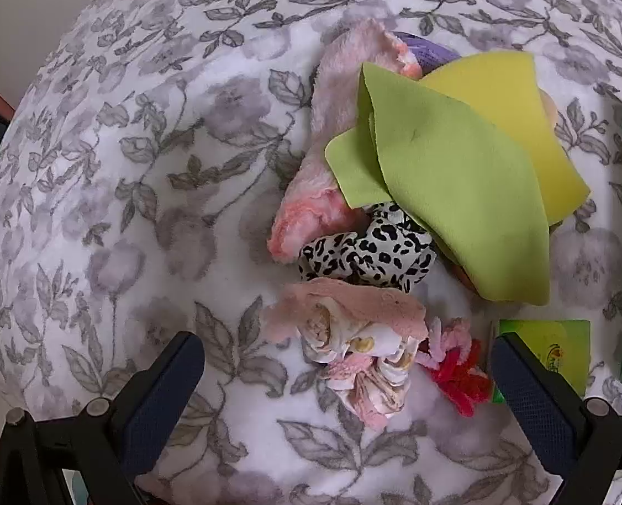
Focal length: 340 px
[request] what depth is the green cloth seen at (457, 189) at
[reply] It's roughly 0.138m from the lens.
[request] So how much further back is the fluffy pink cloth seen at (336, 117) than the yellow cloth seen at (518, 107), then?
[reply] 0.063m behind.
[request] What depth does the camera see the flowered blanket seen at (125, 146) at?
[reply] Roughly 0.276m from the viewpoint.
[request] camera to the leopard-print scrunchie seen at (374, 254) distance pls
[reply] Roughly 0.164m from the viewpoint.
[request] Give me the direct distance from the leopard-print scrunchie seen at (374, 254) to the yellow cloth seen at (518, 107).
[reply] It comes to 0.104m.
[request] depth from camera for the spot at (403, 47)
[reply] Its depth is about 0.172m.
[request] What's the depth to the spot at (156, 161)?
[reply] About 0.261m.
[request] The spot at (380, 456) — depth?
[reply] About 0.174m.
